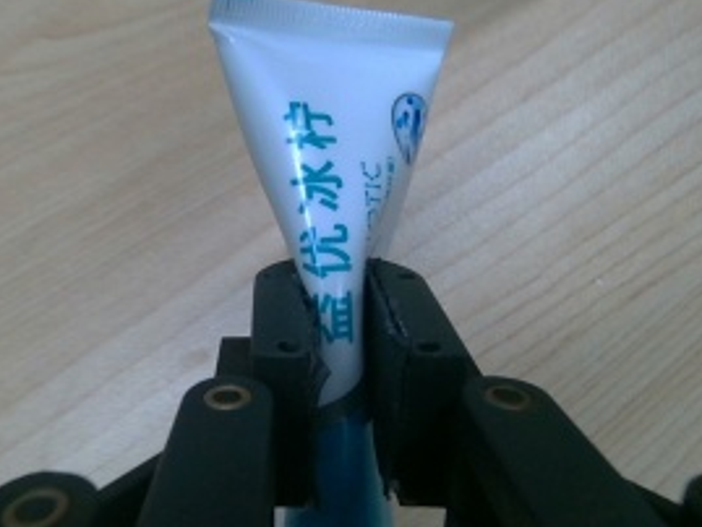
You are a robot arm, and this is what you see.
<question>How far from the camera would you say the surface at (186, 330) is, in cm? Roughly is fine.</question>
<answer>around 16 centimeters</answer>
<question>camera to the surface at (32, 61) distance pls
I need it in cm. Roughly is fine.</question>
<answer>around 18 centimeters</answer>
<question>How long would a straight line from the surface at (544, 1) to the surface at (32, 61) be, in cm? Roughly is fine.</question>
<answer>around 17 centimeters</answer>
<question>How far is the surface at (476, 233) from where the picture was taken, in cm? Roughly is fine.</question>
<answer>around 17 centimeters</answer>
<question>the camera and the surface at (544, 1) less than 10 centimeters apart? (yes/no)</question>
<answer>no</answer>
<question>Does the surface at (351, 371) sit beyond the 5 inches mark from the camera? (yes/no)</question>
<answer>no</answer>
